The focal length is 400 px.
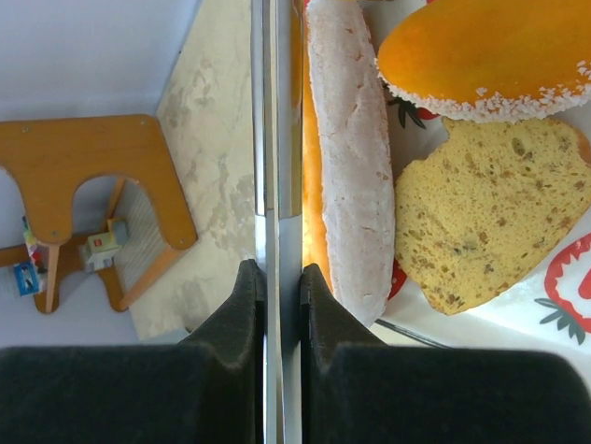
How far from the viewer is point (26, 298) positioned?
0.796 metres

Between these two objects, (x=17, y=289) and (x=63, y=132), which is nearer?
(x=63, y=132)

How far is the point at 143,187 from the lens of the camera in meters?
0.495

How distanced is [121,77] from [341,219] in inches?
15.18

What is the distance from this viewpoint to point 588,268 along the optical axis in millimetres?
184

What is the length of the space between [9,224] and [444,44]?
782mm

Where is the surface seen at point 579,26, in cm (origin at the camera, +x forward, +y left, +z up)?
(12.9, -9.0, 6.2)

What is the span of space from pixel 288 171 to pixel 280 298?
38 mm

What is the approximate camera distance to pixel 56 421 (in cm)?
3.0

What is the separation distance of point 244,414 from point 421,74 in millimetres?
150

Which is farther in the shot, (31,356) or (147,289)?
(147,289)

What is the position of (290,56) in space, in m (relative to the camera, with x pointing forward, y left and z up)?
(0.113, 0.001, 0.046)

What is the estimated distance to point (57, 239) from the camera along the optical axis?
0.423 metres

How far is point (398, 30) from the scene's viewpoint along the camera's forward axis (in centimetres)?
17.5

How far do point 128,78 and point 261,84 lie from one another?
1.426ft

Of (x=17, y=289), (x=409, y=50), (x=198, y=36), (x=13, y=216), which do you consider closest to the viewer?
(x=409, y=50)

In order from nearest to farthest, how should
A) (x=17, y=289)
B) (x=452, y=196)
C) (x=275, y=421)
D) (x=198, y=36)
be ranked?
(x=275, y=421), (x=452, y=196), (x=198, y=36), (x=17, y=289)

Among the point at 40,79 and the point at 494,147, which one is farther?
the point at 40,79

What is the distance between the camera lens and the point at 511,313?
0.705 ft

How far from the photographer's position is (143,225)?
0.657m

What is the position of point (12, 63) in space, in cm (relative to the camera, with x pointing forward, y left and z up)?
(38.9, 27.8, 15.6)

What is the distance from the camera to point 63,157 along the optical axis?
0.454 m

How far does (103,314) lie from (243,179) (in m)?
0.634
